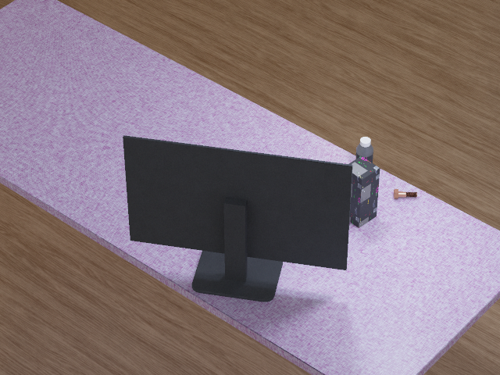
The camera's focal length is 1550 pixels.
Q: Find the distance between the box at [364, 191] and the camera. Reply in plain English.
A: Around 4.15 m.
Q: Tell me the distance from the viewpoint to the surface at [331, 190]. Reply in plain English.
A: Around 3.82 m.
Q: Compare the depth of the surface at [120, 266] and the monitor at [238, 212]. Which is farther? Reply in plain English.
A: My answer is the surface at [120, 266].
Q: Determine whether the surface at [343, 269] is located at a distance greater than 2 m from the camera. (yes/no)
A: yes
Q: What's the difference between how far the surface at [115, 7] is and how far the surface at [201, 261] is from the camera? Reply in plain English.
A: The surface at [115, 7] is 2.06 m farther back.
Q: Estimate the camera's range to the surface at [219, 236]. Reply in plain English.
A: Close to 4.01 m.
